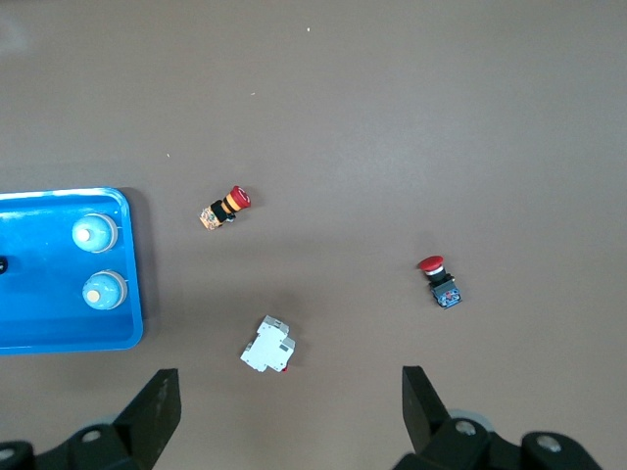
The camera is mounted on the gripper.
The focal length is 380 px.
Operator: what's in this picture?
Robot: A robot gripper's black fingers over a grey surface with a blue tray holding light blue rounded objects, two small toy figures and a small white toy-like object.
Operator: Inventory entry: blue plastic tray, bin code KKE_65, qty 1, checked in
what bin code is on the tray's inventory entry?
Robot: The bin code is KKE_65.
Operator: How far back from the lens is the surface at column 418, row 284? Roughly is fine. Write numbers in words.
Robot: Six hundred eight millimetres.
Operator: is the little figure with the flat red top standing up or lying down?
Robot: lying down
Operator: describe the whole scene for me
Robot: The view looks down on a plain grey surface, with a blue tray at the left edge holding two light blue rounded items and a small black item that's partly cut off. Two small figures with red tops and a white blocky object lie out on the open surface. Black gripper fingers come in from the bottom corners.
